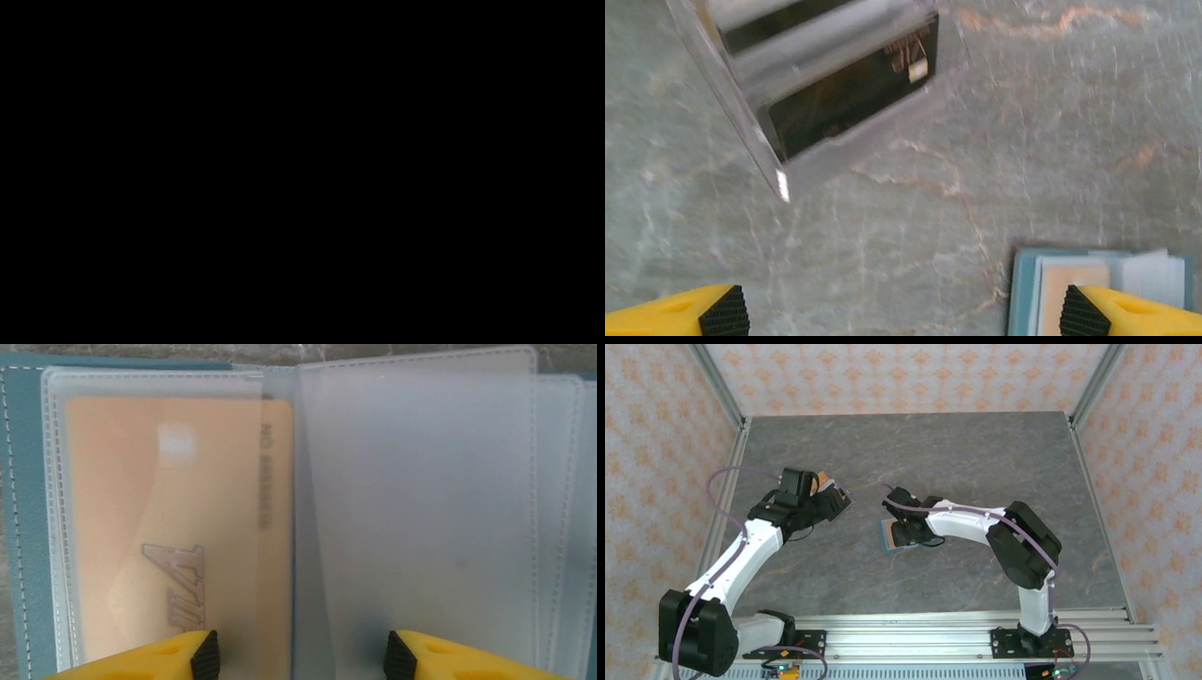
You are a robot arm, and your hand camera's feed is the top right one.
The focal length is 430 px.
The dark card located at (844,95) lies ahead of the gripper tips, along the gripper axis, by 10 centimeters.
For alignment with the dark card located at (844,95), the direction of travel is left.
